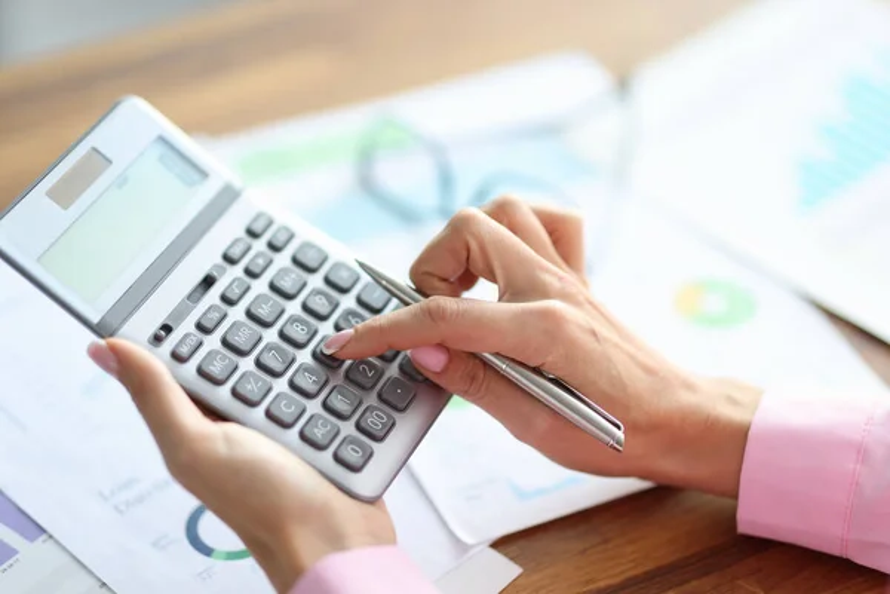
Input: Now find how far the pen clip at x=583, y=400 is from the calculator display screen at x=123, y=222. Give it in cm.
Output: 19.3 cm
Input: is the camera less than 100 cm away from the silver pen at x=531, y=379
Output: yes
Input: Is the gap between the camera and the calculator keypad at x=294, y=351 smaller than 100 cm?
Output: yes
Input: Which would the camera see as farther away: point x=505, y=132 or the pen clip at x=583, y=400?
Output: point x=505, y=132
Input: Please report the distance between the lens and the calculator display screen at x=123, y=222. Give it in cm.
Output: 62.0 cm
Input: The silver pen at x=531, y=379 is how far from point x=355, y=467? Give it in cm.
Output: 7.8 cm
